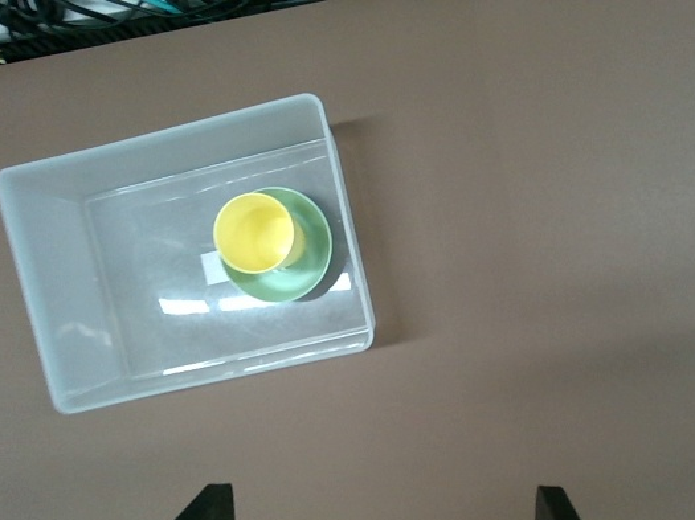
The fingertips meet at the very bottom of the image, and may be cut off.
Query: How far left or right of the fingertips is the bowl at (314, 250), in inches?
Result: Left: 3.7 inches
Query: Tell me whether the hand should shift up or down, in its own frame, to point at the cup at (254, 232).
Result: Up
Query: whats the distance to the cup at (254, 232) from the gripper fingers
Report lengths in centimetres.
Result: Approx. 39.9 centimetres
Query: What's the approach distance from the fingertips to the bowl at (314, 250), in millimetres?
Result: Approx. 366 millimetres
